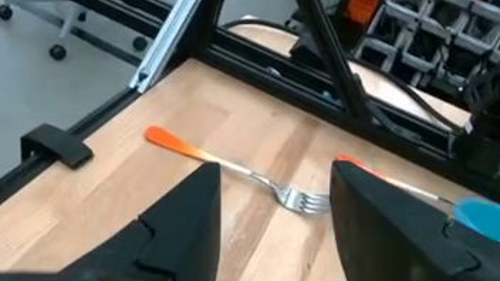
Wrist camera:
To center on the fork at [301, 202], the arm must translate right.
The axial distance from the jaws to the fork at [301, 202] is 27 centimeters.
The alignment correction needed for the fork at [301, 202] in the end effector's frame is 6 centimeters right and 18 centimeters down.
